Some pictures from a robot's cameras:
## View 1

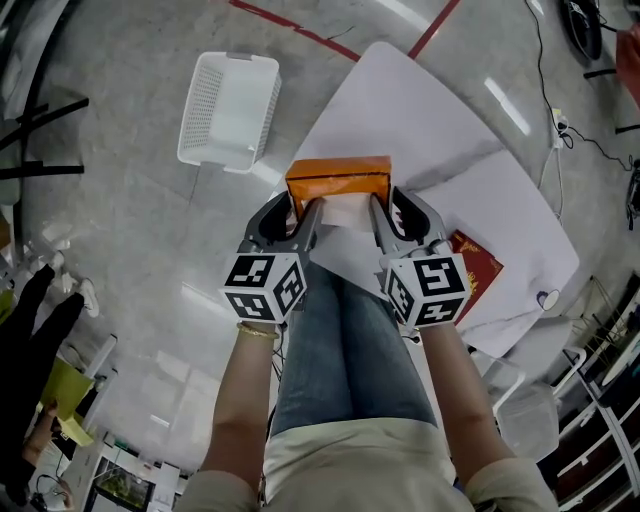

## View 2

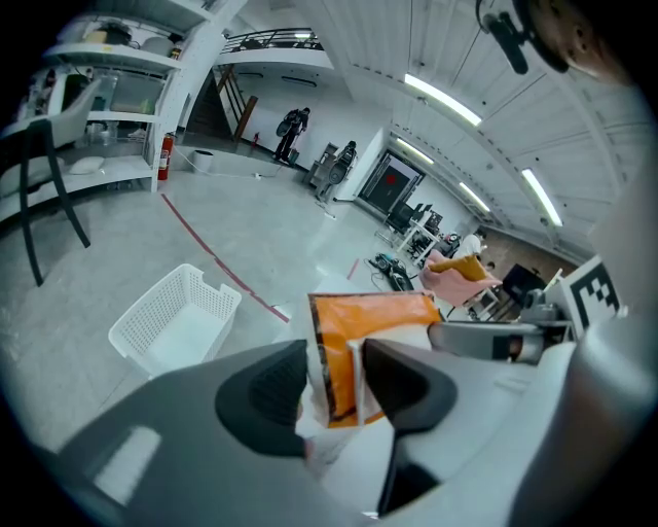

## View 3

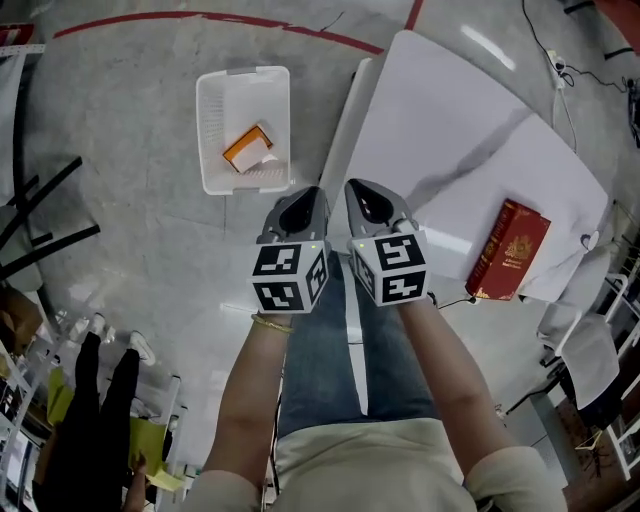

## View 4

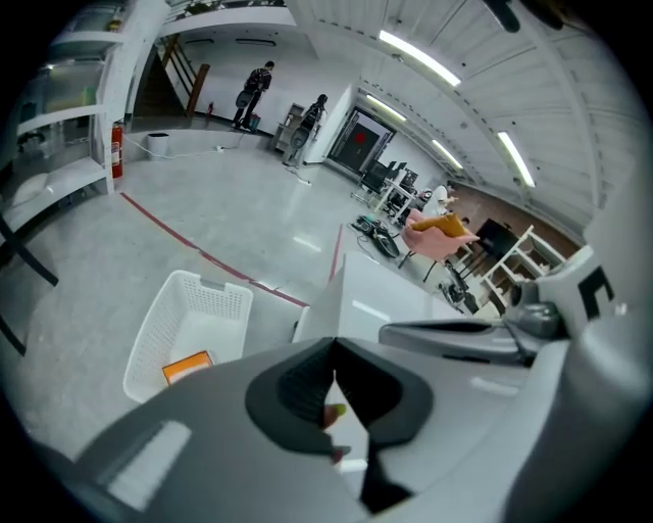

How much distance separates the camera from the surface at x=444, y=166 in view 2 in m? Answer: 3.40 m
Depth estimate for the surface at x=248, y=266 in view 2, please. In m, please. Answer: 0.83 m
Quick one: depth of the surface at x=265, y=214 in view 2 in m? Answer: 1.42 m
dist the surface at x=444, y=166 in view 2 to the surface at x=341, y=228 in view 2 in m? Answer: 3.86 m
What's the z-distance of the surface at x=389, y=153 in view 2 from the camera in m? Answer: 4.95 m
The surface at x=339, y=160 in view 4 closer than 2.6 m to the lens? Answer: nope
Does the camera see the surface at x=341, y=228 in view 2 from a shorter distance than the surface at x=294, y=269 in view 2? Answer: nope
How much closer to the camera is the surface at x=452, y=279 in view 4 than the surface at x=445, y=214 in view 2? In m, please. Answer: 1.92 m
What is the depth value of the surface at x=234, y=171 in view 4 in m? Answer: 1.40 m
